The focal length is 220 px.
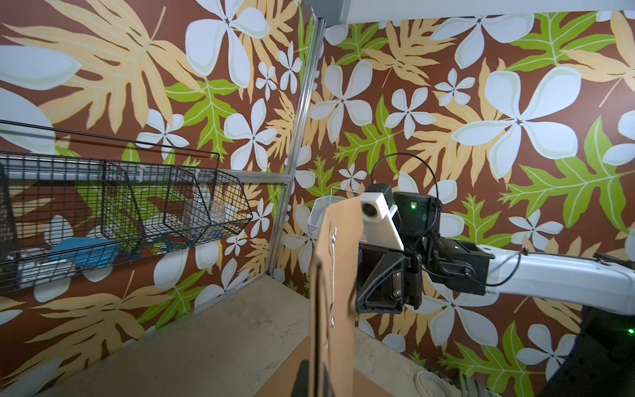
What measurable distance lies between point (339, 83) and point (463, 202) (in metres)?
0.530

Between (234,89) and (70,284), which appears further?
(234,89)

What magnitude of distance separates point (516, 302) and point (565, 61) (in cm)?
55.8

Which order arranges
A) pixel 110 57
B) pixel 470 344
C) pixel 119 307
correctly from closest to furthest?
pixel 110 57, pixel 119 307, pixel 470 344

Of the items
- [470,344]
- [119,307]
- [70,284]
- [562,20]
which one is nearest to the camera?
[70,284]

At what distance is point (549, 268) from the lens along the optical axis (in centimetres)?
31.5

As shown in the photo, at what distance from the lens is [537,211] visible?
21.59 inches

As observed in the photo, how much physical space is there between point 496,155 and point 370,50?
18.67 inches

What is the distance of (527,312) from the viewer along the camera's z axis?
568mm

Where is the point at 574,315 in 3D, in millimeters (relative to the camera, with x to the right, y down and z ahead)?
(617, 265, 527)

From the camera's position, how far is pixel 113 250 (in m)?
0.317

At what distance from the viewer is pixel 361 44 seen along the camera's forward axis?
732 mm

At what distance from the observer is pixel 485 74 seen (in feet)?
1.905

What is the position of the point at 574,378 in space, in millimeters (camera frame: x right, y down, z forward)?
(397, 262, 339)

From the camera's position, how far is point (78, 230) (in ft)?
1.229

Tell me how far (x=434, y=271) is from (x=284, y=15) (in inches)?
28.73

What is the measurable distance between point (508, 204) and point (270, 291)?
74.9 centimetres

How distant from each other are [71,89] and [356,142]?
0.658m

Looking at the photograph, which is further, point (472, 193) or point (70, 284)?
point (472, 193)

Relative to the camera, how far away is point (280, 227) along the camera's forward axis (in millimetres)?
905

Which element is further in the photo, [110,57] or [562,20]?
[562,20]

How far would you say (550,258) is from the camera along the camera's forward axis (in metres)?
0.326

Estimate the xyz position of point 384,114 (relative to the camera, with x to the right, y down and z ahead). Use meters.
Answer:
(0.217, -0.243, 0.706)
